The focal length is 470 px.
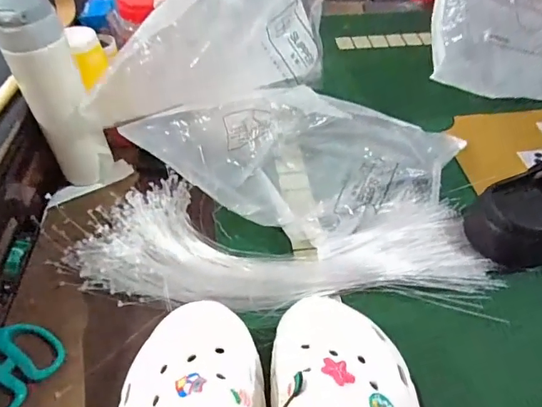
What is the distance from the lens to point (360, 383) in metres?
0.334

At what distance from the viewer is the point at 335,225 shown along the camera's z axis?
51.2 centimetres

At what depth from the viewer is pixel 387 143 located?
0.630 meters

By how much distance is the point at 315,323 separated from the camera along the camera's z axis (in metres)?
0.383

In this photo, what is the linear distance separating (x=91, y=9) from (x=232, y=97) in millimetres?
282

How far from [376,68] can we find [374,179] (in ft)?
1.010

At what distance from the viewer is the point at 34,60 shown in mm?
473

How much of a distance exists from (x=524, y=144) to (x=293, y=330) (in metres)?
0.455

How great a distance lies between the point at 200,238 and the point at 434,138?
34.9cm

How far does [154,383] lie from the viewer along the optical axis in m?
0.346

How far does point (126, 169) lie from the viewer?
2.017 feet

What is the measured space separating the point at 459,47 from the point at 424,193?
22.6 cm

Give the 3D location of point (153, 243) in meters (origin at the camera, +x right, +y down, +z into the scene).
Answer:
(-0.122, 0.042, 0.493)

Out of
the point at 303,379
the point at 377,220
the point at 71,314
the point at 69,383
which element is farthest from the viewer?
the point at 377,220

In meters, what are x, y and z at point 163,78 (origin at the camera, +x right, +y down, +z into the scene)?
(-0.123, -0.143, 0.540)

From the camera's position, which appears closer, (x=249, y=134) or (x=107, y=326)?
(x=107, y=326)

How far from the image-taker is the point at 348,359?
1.166 feet

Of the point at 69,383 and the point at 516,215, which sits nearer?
the point at 69,383

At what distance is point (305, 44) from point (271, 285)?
0.334 metres

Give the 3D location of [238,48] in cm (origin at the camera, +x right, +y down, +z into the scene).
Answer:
(-3.9, -18.7, 57.1)

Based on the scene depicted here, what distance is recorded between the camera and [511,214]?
0.481 metres

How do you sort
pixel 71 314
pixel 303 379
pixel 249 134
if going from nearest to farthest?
pixel 303 379
pixel 71 314
pixel 249 134
